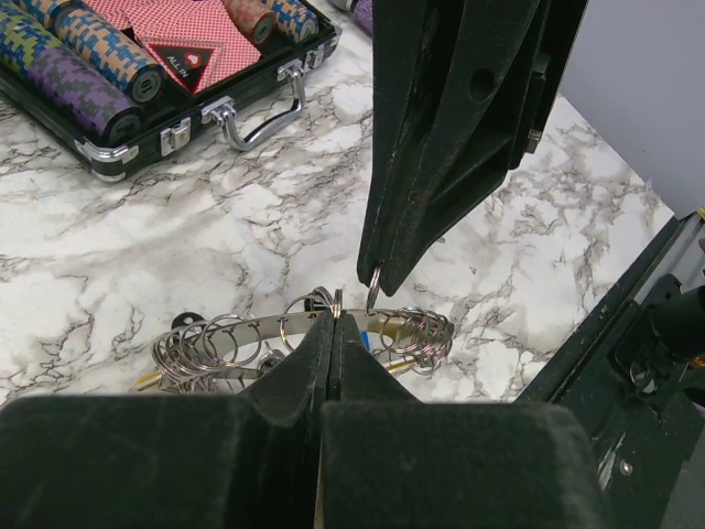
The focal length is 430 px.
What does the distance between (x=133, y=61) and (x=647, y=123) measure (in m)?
0.699

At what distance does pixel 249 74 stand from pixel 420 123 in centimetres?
26.9

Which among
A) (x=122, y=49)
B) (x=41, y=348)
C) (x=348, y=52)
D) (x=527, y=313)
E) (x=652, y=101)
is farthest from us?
(x=652, y=101)

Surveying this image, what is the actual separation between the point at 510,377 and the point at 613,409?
0.384 feet

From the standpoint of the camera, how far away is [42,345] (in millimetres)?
250

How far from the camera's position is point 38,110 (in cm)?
28.5

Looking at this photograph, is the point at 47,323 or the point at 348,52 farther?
the point at 348,52

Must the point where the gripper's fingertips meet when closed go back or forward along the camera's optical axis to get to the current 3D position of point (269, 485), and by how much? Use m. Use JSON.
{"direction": "back", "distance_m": 0.096}

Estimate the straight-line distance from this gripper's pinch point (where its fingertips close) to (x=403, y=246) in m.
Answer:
0.038

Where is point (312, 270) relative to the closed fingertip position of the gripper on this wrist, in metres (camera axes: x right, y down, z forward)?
(-0.028, -0.018, 0.196)

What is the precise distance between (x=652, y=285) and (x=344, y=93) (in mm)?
435

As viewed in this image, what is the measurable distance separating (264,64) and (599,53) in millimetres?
552

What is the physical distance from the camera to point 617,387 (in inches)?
16.36

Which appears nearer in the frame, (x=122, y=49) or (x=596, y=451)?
(x=122, y=49)

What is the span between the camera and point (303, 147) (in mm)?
405

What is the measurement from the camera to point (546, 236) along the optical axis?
0.485m

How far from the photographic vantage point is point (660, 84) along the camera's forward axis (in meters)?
0.620

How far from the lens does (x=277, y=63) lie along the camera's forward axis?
15.31 inches

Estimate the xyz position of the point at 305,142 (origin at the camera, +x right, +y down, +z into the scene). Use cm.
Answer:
(-4.7, -12.1, 41.0)

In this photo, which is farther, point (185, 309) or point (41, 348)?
point (185, 309)

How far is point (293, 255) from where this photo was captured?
345mm

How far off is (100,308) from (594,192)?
0.579m

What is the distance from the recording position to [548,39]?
0.153 m

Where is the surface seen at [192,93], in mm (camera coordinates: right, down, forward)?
(-138, -149, 362)

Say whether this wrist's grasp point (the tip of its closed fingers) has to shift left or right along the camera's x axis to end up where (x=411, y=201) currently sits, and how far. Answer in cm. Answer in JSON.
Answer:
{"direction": "right", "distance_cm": 2.6}

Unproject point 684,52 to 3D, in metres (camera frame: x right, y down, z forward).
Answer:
(0.453, -0.299, 0.588)

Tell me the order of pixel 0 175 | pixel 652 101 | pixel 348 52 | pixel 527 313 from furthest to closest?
1. pixel 652 101
2. pixel 348 52
3. pixel 527 313
4. pixel 0 175
